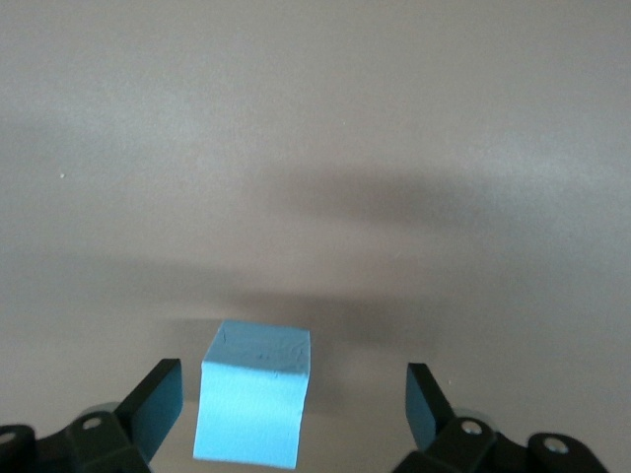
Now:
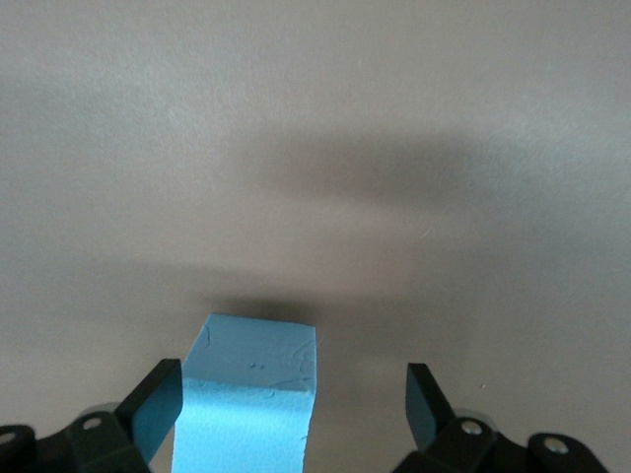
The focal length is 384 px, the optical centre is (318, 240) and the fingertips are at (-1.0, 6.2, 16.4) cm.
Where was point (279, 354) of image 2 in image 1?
[281, 349]
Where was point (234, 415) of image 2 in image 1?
[245, 393]
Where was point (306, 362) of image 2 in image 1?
[302, 355]
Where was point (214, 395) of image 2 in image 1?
[230, 376]
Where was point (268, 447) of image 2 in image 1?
[272, 420]
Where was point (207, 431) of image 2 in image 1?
[225, 405]
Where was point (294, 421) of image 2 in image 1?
[292, 398]
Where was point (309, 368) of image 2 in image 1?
[304, 359]
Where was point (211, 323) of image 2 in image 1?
[226, 327]
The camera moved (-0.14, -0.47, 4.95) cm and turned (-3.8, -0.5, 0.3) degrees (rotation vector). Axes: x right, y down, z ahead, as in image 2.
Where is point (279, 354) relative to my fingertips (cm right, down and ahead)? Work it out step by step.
Same point in image 1: (281, 349)
Lens distortion: small
Corrected for the turn = (281, 349) rotated by (3.8, 0.5, -0.3) degrees = (285, 322)
Shift in y = 322 − 354 = -32 px
Pixels from centre = 322 − 240 = 82 px
Depth = (focal length × move down − pixels from centre × move ahead) / shift = (384 × (-0.47) − 82 × 4.95) / (-32) = (-180.48 − 405.9) / (-32) = -586.38 / (-32) = 18.3 cm
Right of the camera = (x − centre x) × depth / focal length = (279 − 318) × 18.3 / 384 = -1.9 cm
Down from the camera = (y − centre y) × depth / focal length = (354 − 240) × 18.3 / 384 = 5.4 cm
From the fingertips = (right, down, depth) − fingertips = (-1.9, 5.4, 18.3) − (-1.0, 6.2, 16.4) = (-0.9, -0.8, 1.9) cm
Between the fingers? no
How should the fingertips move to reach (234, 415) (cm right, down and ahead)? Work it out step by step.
Same point in image 1: (245, 393)
Lens distortion: small
Corrected for the turn = (245, 393) rotated by (3.8, 0.5, -0.3) degrees = (251, 364)
Shift in y = 364 − 415 = -51 px
Pixels from centre = 364 − 240 = 124 px
Depth = (focal length × move down − pixels from centre × move ahead) / shift = (384 × (-0.47) − 124 × 4.95) / (-51) = (-180.48 − 613.8) / (-51) = -794.28 / (-51) = 15.6 cm
Right of the camera = (x − centre x) × depth / focal length = (234 − 318) × 15.6 / 384 = -3.4 cm
Down from the camera = (y − centre y) × depth / focal length = (415 − 240) × 15.6 / 384 = 7.1 cm
From the fingertips = (right, down, depth) − fingertips = (-3.4, 7.1, 15.6) − (-1.0, 6.2, 16.4) = (-2.4, 0.9, -0.8) cm
Between the fingers? maybe
